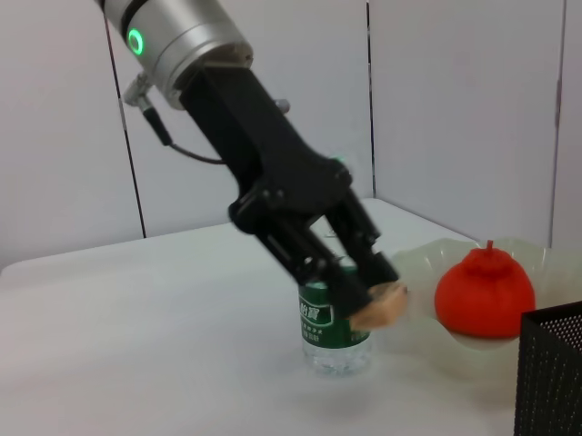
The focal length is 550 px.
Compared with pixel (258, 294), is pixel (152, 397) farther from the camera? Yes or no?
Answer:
No
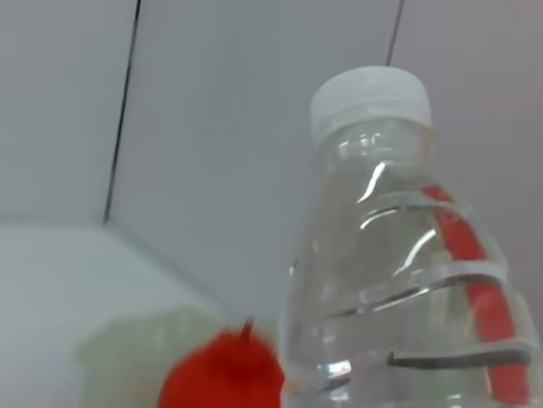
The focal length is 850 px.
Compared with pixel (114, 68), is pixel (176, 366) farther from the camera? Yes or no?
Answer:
No
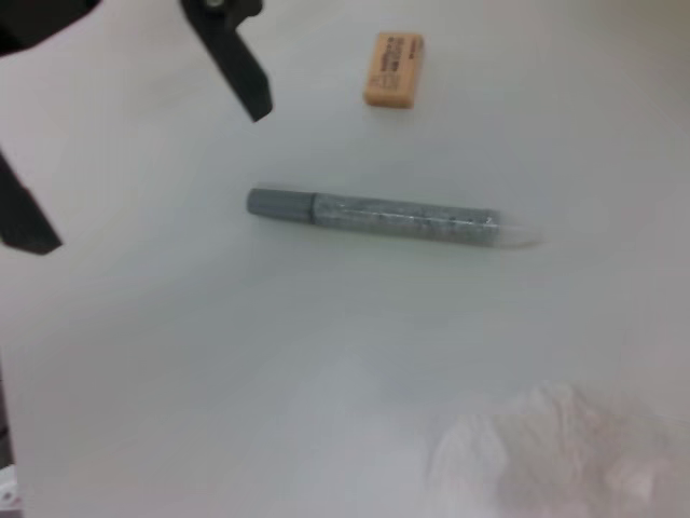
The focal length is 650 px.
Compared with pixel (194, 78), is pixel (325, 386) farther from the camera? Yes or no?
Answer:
No
